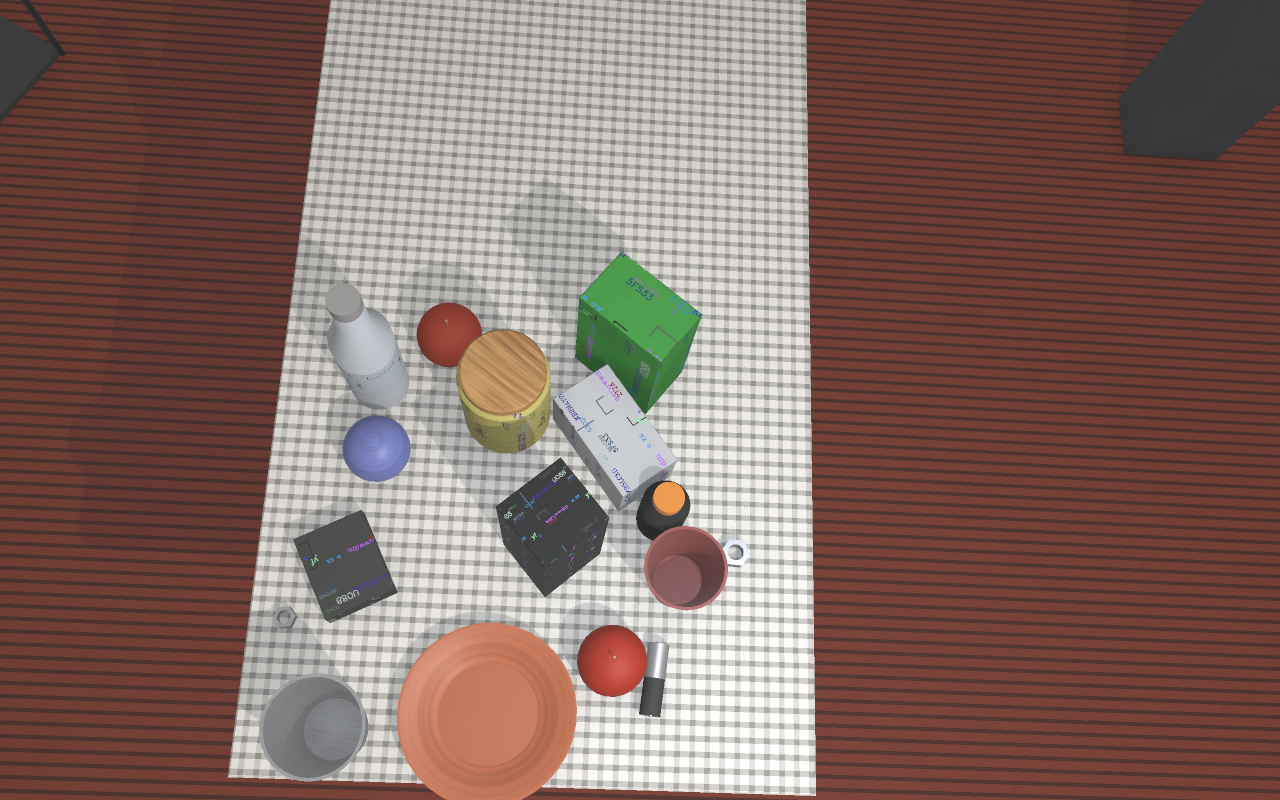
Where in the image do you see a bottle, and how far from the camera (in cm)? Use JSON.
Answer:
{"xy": [662, 508], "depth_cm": 108.0}

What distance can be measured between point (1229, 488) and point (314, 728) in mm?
1605

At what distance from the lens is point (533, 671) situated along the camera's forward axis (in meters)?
1.12

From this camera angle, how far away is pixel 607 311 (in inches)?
41.78

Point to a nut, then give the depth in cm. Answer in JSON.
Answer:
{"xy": [743, 551], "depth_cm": 116.6}

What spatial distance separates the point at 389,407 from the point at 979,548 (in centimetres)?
112.2

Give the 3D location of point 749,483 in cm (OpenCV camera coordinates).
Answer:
(11.5, 8.8, 120.1)

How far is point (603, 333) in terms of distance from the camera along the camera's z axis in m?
1.10

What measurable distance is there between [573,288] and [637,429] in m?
0.20

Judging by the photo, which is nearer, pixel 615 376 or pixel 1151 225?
pixel 615 376

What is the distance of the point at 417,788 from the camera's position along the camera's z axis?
5.685ft

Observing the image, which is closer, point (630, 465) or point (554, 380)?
point (630, 465)

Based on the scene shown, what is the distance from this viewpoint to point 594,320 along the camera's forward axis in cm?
108.6

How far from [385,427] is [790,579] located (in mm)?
437

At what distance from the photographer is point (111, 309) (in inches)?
75.45

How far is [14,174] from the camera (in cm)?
197.4

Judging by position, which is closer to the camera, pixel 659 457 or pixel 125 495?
pixel 659 457

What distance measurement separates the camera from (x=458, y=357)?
1171 millimetres

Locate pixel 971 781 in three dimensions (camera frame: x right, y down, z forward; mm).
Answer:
(521, 600, 1799)
